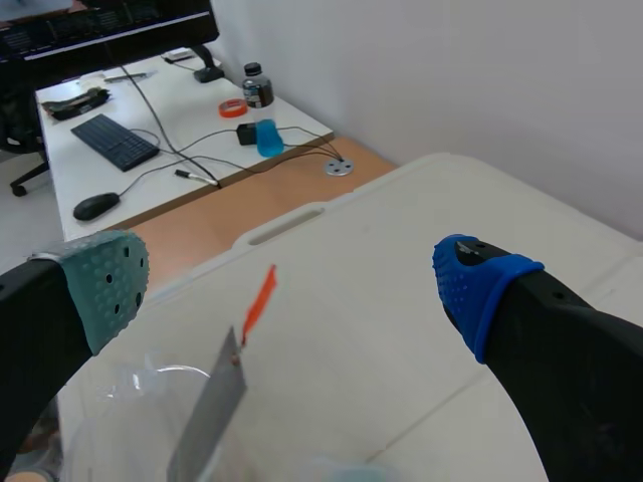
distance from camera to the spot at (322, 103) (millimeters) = 1087
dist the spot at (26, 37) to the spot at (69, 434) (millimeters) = 1144
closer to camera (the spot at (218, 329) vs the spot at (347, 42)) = spot at (218, 329)
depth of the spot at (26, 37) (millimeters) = 1021
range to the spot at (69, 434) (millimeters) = 318
